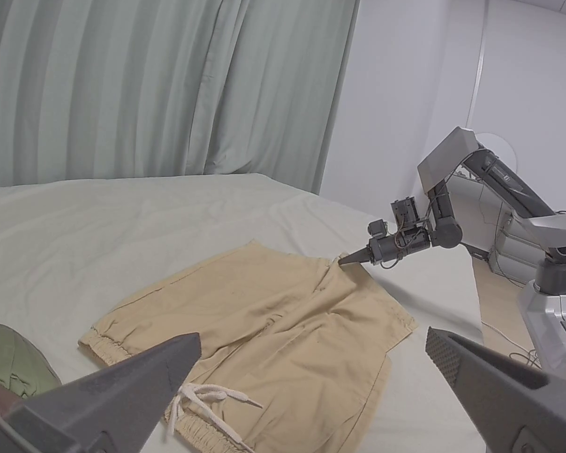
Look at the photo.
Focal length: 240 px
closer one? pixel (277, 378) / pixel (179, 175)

Pixel (277, 378) sits closer.

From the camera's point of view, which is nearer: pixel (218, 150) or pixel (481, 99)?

Pixel (218, 150) is nearer the lens.

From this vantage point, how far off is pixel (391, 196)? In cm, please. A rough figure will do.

It's roughly 208 centimetres from the lens.

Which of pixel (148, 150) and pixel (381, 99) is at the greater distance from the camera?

I think pixel (381, 99).

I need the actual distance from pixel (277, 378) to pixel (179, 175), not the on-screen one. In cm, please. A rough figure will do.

~123 centimetres

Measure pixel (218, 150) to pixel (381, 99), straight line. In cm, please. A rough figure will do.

It comes to 152 centimetres.

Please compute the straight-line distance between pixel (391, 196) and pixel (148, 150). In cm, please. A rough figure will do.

They're about 193 centimetres apart.

